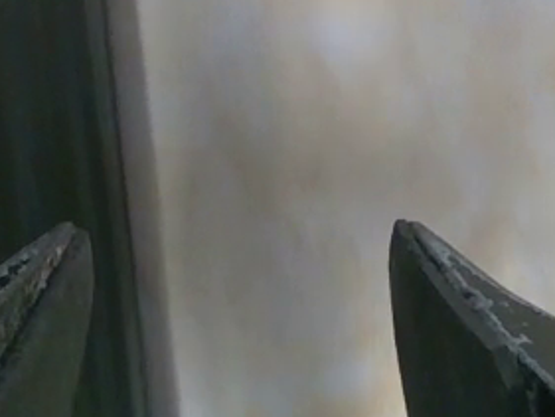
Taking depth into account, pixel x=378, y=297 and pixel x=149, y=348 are 67 mm apart.
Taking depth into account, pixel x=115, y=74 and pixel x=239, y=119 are 38 mm apart.
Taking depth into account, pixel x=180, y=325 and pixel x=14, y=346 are 124 mm apart.
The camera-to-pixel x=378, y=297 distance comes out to 201 mm.
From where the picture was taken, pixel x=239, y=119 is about 212 mm away.
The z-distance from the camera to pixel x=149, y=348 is 232 mm.
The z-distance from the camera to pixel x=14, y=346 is 103 mm.
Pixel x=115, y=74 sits 224 mm from the camera.
